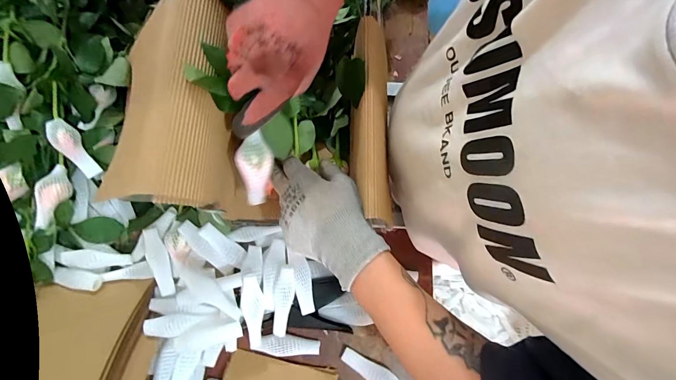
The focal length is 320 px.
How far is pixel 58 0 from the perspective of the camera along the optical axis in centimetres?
44.6

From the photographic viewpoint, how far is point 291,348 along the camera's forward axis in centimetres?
42.0

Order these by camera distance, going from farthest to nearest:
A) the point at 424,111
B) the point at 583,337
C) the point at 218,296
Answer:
1. the point at 218,296
2. the point at 424,111
3. the point at 583,337

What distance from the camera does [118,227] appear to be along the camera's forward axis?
444 mm

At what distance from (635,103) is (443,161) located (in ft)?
0.393

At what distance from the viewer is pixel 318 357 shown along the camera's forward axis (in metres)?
0.430

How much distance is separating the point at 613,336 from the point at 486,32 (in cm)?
17.6

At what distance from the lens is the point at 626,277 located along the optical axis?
0.129 m

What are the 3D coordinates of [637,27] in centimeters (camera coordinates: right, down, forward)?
(11.1, -6.0, 12.0)

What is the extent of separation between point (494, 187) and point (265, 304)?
0.321 metres

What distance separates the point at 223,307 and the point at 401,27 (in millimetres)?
499

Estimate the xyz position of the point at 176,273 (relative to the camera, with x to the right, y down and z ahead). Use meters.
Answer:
(-0.218, 0.113, 0.436)

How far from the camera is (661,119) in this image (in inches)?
4.40

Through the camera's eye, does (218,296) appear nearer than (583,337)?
No

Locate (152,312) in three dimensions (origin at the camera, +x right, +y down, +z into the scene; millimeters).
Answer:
(-239, 157, 415)

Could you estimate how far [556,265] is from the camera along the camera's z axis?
0.157 metres

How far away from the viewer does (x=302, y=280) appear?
1.335 feet

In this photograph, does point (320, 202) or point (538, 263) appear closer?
point (538, 263)

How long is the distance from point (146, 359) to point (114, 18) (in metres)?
0.479

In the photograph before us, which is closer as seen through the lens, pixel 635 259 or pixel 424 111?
pixel 635 259

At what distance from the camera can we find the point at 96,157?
0.446 metres

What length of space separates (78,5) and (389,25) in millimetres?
458

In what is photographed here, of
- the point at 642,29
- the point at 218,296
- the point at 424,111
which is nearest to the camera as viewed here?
the point at 642,29
